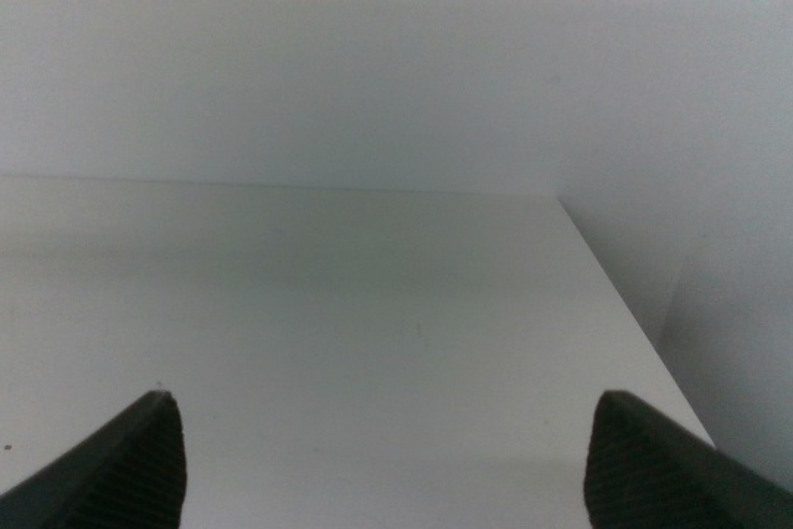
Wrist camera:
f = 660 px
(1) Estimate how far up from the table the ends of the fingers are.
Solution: The tips are 159 mm up.
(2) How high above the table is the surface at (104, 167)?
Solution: Its height is 16 mm.
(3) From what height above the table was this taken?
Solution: The camera is at 244 mm.
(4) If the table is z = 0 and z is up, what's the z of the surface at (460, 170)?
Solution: Its height is 28 mm.
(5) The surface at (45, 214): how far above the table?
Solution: It's 0 mm up.
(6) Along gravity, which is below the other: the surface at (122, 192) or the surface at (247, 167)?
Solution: It's the surface at (122, 192).
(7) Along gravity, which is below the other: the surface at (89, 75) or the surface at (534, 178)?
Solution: The surface at (534, 178) is lower.
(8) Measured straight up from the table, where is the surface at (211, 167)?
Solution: It's 21 mm up.
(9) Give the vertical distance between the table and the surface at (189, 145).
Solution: Its height is 42 mm.
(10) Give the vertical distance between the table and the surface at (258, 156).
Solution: Its height is 34 mm.
